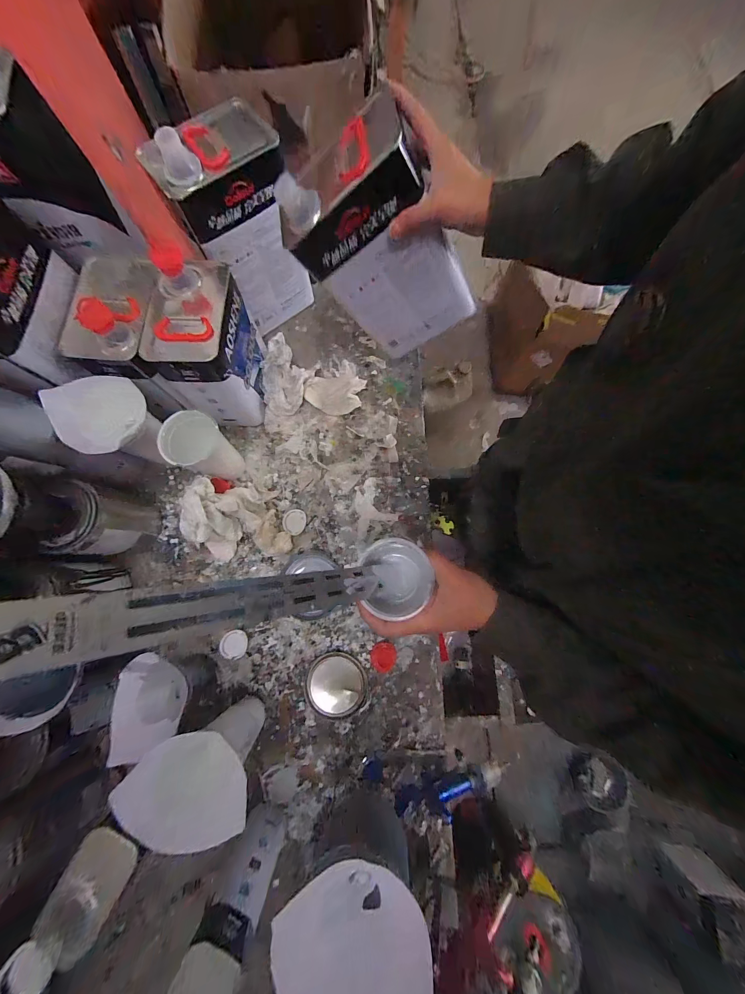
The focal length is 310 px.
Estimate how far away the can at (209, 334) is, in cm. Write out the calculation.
Opposite edges: (215, 263), (216, 421)
True span ~ 26.6 cm
Apparent span = sqrt((216 - 215)**2 + (421 - 263)**2) = 158 px
Distance = focal length * true span / apparent span = 310 * 26.6 / 158 = 52.2 cm
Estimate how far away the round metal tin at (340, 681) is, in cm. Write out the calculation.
Opposite edges: (336, 650), (336, 719)
True span ~ 11.2 cm
Apparent span = 719 - 650 = 69 px
Distance = focal length * true span / apparent span = 310 * 11.2 / 69 = 50.3 cm
